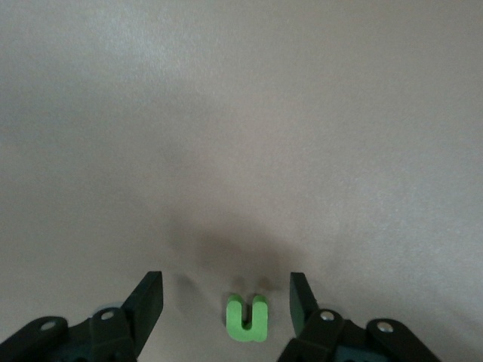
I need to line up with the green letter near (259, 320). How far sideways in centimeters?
About 1.9cm right.
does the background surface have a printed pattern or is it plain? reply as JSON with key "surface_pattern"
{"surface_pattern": "plain"}
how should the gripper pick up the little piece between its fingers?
Center the fingers on either side of it and close gently on its outer edges.
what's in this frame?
A green U-shaped piece sits on a plain greyish surface between the two black fingers of a gripper.
